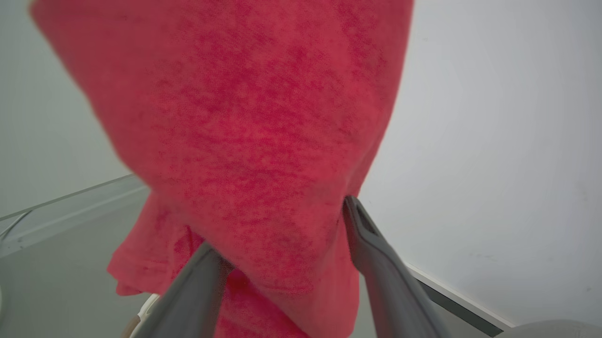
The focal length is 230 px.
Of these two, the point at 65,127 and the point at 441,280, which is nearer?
the point at 65,127

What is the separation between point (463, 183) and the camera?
0.515 metres

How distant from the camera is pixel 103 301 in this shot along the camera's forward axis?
15.12 inches

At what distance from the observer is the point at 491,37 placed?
15.59 inches

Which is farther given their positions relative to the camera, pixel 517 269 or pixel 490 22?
pixel 517 269

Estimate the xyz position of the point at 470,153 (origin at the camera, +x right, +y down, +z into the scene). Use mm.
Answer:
(369, -74, 486)

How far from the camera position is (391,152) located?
592mm

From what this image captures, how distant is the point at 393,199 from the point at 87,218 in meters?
0.868

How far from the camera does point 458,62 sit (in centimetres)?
44.0

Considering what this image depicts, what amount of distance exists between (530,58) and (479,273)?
0.488 meters

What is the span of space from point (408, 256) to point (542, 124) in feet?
1.450

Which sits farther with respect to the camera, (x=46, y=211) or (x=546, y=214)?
(x=46, y=211)

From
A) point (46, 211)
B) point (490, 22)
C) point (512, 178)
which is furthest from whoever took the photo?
point (46, 211)

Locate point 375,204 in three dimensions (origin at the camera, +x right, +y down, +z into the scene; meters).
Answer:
(0.225, 0.051, 0.679)

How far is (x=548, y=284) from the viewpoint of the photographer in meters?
0.475

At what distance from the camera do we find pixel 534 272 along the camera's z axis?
1.594ft

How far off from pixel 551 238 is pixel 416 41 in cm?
49.9

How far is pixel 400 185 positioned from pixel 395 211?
0.273 feet

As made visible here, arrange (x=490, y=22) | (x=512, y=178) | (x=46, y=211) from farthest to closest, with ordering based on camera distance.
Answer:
(x=46, y=211)
(x=512, y=178)
(x=490, y=22)

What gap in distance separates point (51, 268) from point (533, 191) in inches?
40.17

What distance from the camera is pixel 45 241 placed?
54.5cm

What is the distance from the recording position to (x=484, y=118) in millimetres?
447

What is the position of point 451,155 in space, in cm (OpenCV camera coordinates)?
(34.3, -7.4, 51.0)
